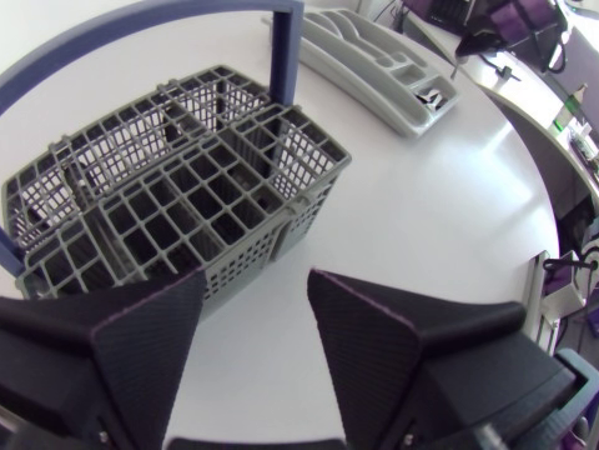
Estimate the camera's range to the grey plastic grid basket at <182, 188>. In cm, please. The distance from the camera to the grey plastic grid basket at <182, 188> is 16.0 cm.
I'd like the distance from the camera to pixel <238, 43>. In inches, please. In this image, the depth of pixel <238, 43> is roughly 18.1 in.
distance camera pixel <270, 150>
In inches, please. Pixel <270, 150> has a depth from the camera of 7.4 in.
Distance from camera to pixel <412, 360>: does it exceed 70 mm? no
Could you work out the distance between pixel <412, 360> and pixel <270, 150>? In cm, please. The real-world distance between pixel <412, 360> and pixel <270, 150> is approximately 16.5 cm.
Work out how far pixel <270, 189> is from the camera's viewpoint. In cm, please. From where the picture was taken, pixel <270, 189> is about 16.4 cm away.
